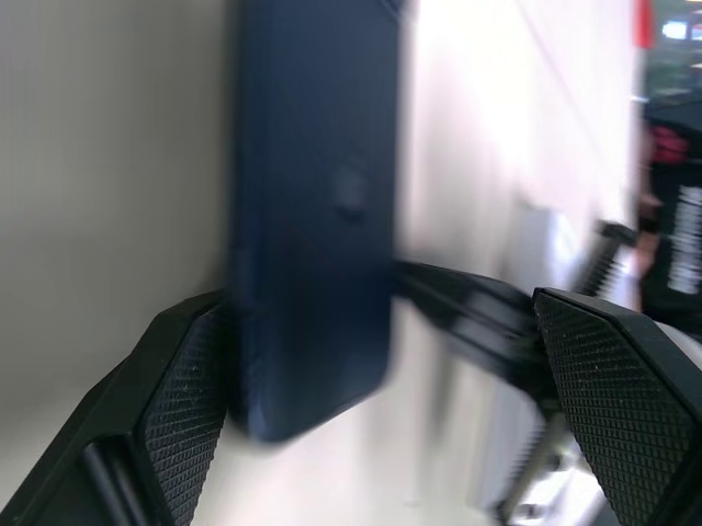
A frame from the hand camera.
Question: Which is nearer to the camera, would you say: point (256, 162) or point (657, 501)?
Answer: I'd say point (657, 501).

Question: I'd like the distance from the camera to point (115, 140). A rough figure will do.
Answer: Its depth is about 8 centimeters.

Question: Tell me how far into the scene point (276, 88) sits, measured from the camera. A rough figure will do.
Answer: Its depth is about 9 centimeters.

